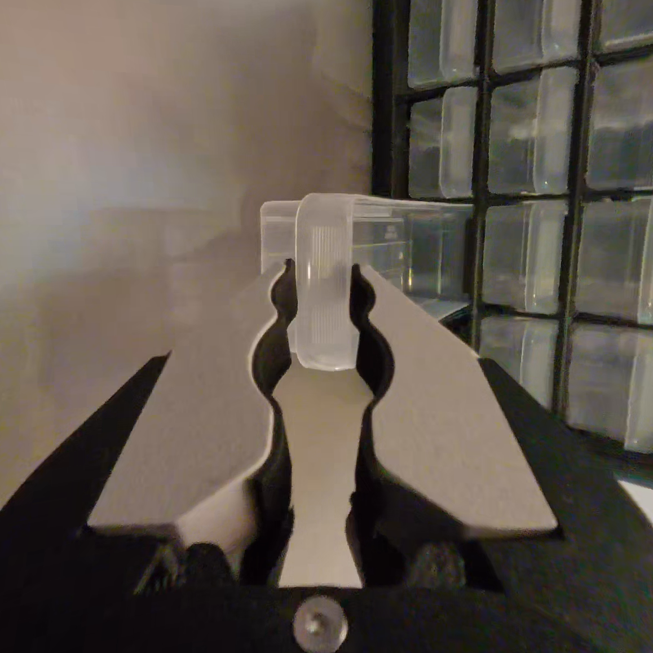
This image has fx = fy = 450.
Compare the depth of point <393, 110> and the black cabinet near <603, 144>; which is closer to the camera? the black cabinet near <603, 144>
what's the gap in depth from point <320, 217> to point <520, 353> around 10.2 centimetres
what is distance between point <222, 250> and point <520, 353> around 16.1 centimetres
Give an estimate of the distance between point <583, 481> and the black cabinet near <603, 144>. around 19.2 centimetres
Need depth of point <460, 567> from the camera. around 6.0 centimetres
